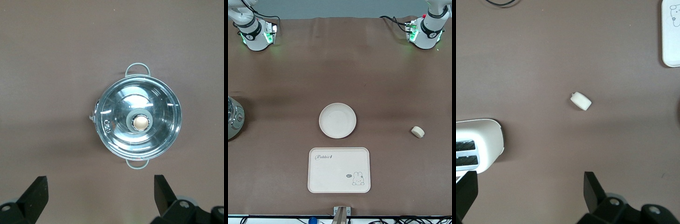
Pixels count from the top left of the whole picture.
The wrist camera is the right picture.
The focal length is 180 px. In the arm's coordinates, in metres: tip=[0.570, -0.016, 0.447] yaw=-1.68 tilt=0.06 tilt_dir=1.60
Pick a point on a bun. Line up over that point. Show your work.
Bun: pixel (581, 101)
Going straight down, the gripper lands at: (546, 120)
Gap right in the image: about 0.110 m
Gap up in the image: about 0.062 m
Image right, in the arm's axes = (cos(yaw), sin(yaw)) = (cos(-1.68), sin(-1.68)) = (-0.109, -0.994)
Image up, in the arm's axes = (-sin(yaw), cos(yaw)) = (0.994, -0.109)
Move = gap right * image right + gap up * image up = 0.110 * (-0.109, -0.994) + 0.062 * (0.994, -0.109) = (0.050, -0.116) m
Goal = tip + move = (0.570, -0.016) + (0.050, -0.116) = (0.620, -0.132) m
Length of the move = sqrt(0.050^2 + (-0.116)^2) = 0.126 m
Lined up before moving (within 0.02 m)? 0.126 >= 0.02, so no
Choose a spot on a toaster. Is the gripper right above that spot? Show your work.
Toaster: pixel (456, 151)
Going straight down, the gripper lands at: (546, 120)
Gap right in the image: about -0.231 m
Gap up in the image: about -0.064 m
Image right, in the arm's axes = (cos(yaw), sin(yaw)) = (cos(-1.68), sin(-1.68)) = (-0.109, -0.994)
Image up, in the arm's axes = (-sin(yaw), cos(yaw)) = (0.994, -0.109)
Move = gap right * image right + gap up * image up = -0.231 * (-0.109, -0.994) + (-0.064) * (0.994, -0.109) = (-0.038, 0.237) m
Goal = tip + move = (0.570, -0.016) + (-0.038, 0.237) = (0.532, 0.221) m
Length of the move = sqrt((-0.038)^2 + 0.237^2) = 0.240 m
Lined up (within 0.02 m)? 0.240 >= 0.02, so no
